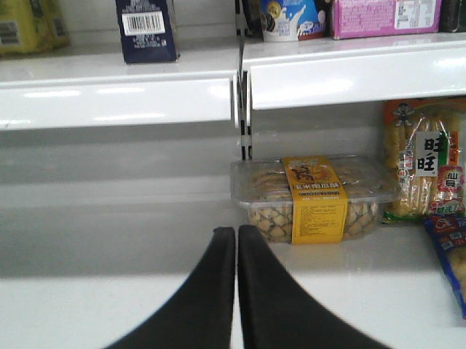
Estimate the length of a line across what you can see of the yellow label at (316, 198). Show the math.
Physical size ≈ 7.0 cm
Endpoints: (293, 202), (345, 195)
Size in the image = √((345 − 293)² + (202 − 195)²) = 52 px
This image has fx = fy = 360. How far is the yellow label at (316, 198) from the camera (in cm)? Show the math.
Distance = focal length × physical size ÷ size in the image = 360 × 7.0 ÷ 52 = 48.5 cm
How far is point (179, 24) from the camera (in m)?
0.554
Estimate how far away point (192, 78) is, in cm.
24.5
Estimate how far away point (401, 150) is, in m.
0.552
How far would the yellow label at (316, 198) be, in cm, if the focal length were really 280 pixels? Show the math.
Distance = focal length × physical size ÷ size in the image = 280 × 7.0 ÷ 52 = 37.7 cm
